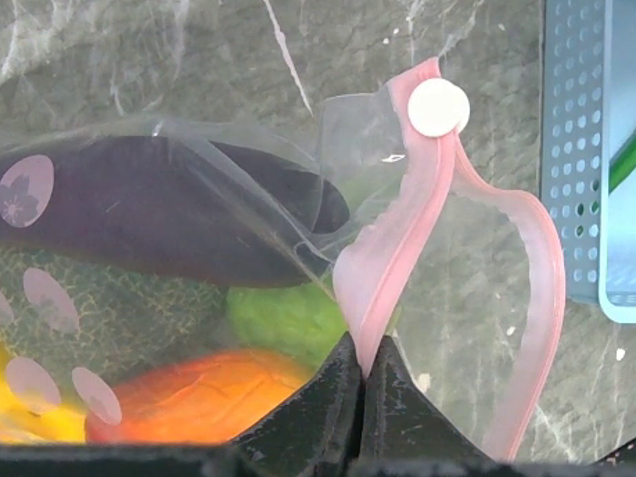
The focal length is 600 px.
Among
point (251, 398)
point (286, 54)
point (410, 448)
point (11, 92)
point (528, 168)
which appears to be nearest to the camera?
point (410, 448)

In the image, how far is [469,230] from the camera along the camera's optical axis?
42.9 centimetres

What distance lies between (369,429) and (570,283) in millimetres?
347

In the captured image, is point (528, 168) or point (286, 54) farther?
point (528, 168)

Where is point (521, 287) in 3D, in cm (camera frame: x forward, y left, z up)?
(43.6, -15.4, -3.7)

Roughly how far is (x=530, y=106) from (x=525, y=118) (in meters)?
0.01

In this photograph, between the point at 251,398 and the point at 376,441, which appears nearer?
the point at 376,441

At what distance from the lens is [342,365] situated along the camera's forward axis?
4.56 inches

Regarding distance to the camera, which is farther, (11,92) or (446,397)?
(446,397)

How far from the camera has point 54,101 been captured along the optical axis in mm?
372

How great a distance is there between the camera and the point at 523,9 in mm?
443

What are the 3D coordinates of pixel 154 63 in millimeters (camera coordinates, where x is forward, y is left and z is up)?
(385, 97, 106)

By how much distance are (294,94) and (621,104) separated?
263 millimetres

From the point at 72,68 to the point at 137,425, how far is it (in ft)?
0.74

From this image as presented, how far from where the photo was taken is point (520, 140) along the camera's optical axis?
440mm

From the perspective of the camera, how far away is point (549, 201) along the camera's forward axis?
424 mm

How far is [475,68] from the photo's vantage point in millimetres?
433

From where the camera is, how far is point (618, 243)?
45.6 cm

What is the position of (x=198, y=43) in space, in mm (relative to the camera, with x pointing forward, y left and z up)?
(391, 72, 120)

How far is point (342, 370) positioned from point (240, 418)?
12.9cm

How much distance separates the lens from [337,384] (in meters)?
0.10

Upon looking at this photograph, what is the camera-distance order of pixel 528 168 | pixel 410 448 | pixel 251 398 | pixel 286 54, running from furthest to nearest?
pixel 528 168 > pixel 286 54 > pixel 251 398 > pixel 410 448

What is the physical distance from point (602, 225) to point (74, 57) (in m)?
0.33
